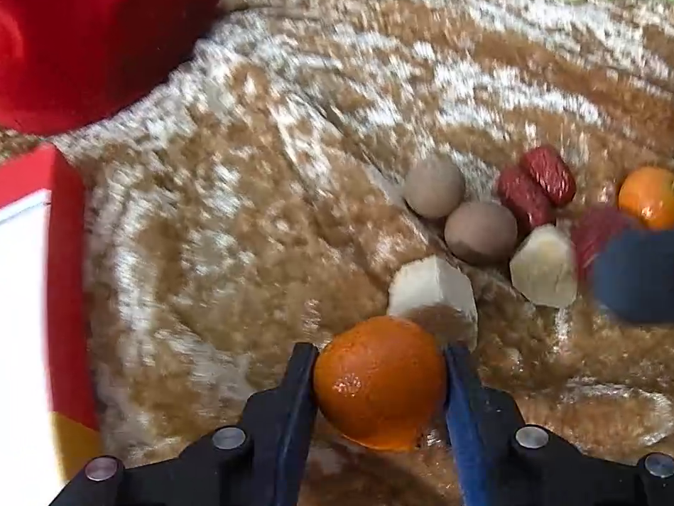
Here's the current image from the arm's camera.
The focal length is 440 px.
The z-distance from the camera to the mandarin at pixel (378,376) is 99 mm.
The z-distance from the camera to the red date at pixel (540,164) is 168 mm.
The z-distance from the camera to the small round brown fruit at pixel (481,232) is 151 mm.
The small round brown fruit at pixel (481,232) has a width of 27 mm.
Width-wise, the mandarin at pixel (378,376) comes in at 32 mm.
